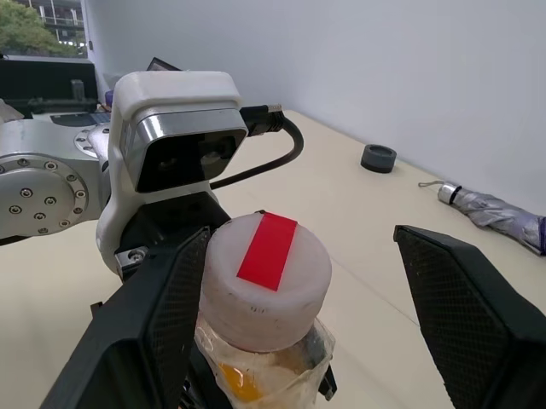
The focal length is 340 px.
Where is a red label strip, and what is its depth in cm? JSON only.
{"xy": [262, 266], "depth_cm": 10.3}
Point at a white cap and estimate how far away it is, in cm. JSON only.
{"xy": [257, 319], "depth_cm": 9.7}
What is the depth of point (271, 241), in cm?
11.1
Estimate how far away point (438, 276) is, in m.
0.08
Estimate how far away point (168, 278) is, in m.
0.07
